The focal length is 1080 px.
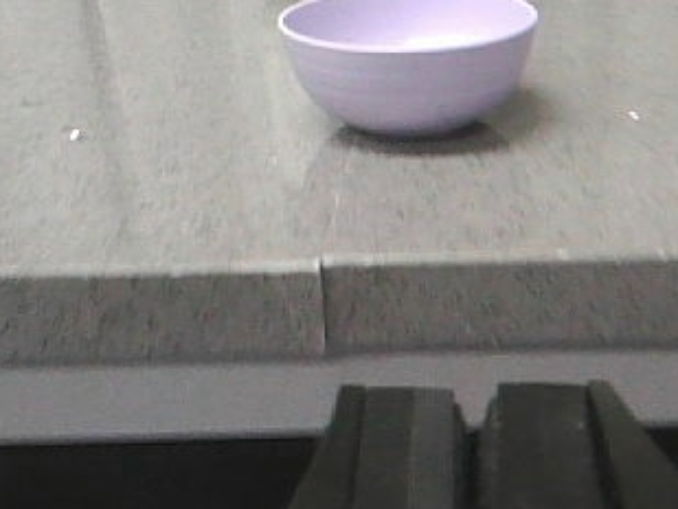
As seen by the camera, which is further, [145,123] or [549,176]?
[145,123]

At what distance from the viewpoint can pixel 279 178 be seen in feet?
1.701

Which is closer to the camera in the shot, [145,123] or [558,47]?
[145,123]

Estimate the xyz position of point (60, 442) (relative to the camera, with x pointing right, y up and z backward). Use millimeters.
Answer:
(-119, -81, -501)

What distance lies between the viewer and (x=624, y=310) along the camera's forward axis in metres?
0.433

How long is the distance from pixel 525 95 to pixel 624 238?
19.3 cm

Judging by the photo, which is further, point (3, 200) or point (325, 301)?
point (3, 200)

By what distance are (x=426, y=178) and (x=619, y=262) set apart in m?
0.116

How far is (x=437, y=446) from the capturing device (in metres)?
0.105

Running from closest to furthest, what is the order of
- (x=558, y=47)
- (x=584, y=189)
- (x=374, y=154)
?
(x=584, y=189)
(x=374, y=154)
(x=558, y=47)

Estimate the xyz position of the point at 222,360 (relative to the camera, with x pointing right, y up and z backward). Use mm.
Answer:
(-47, -44, -466)

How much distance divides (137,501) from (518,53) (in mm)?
274

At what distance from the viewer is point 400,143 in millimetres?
550

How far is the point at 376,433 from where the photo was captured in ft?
0.351

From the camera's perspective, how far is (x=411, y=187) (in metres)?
0.498

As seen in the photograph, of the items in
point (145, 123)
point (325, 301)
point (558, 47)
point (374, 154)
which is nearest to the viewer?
point (325, 301)

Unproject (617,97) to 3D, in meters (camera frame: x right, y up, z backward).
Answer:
(0.158, 0.089, -0.600)

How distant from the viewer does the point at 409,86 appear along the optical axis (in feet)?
1.664

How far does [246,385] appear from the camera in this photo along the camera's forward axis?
47.3 cm

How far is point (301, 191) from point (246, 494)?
13.8 centimetres

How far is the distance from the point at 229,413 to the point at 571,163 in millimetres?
196

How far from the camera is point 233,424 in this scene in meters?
0.485

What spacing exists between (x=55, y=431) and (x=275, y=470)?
0.095 m
